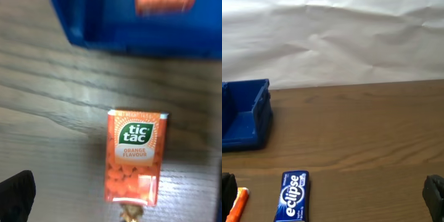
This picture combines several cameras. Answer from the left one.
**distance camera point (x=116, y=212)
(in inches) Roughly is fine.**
6

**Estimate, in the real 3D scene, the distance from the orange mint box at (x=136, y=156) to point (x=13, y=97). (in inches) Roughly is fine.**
4

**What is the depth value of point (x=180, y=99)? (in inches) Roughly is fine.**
6

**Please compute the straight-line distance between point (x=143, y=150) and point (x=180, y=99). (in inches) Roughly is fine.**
2

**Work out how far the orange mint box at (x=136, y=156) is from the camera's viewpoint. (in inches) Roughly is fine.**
5

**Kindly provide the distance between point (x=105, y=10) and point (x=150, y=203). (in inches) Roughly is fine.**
6

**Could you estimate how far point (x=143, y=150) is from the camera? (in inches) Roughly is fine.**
5

